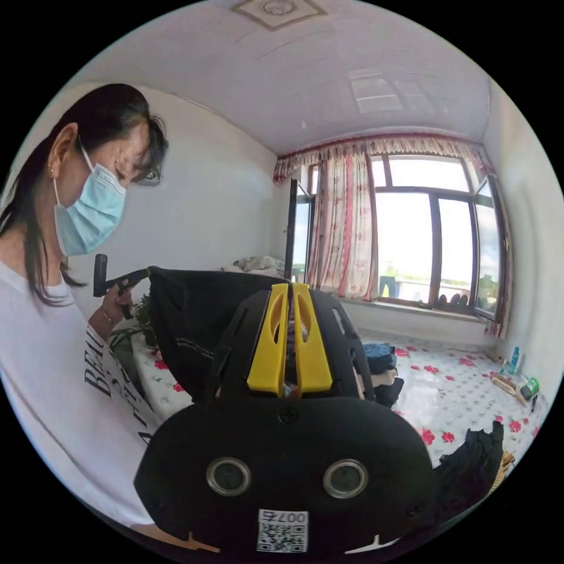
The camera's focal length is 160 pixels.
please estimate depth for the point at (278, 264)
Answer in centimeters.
about 271.9 centimeters

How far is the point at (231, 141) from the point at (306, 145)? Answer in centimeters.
about 146.7 centimeters

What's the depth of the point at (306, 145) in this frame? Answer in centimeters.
about 250.7 centimeters

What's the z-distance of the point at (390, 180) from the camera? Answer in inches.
about 79.7 inches

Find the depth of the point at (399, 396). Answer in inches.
about 35.9 inches

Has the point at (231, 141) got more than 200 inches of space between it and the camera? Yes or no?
no

